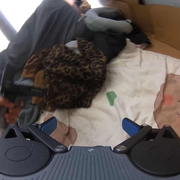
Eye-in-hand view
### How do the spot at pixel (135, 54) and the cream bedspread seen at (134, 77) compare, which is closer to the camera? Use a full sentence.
Between the spot at pixel (135, 54) and the cream bedspread seen at (134, 77), the one more in the foreground is the cream bedspread seen at (134, 77).

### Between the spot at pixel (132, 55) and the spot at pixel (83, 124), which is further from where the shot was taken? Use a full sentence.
In this photo, of the spot at pixel (83, 124) and the spot at pixel (132, 55), the more distant one is the spot at pixel (132, 55).

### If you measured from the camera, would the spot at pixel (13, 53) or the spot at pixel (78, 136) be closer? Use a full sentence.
In the comparison between the spot at pixel (13, 53) and the spot at pixel (78, 136), the closer to the camera is the spot at pixel (78, 136).

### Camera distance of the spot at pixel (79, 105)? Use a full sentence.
The camera sees the spot at pixel (79, 105) at a depth of 0.349 m.

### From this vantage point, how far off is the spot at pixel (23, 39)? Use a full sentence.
The distance between the lens and the spot at pixel (23, 39) is 0.444 m.

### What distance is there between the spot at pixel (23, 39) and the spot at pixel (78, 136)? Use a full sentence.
The spot at pixel (78, 136) lies at a distance from the spot at pixel (23, 39) of about 0.578 m.

